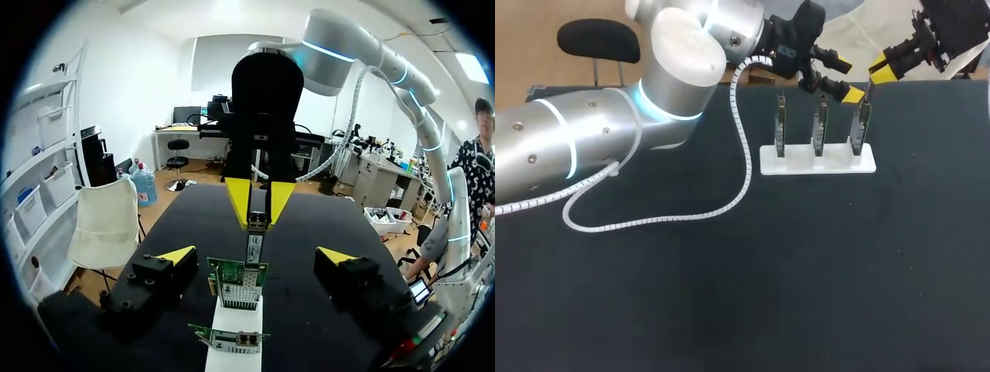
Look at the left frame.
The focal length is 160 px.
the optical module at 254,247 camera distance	0.140 m
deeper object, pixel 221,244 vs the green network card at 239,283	pixel 221,244
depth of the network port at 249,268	0.153 m
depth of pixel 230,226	0.421 m
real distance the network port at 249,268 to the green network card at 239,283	0.037 m
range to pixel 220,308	0.213 m
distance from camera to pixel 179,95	2.545 m
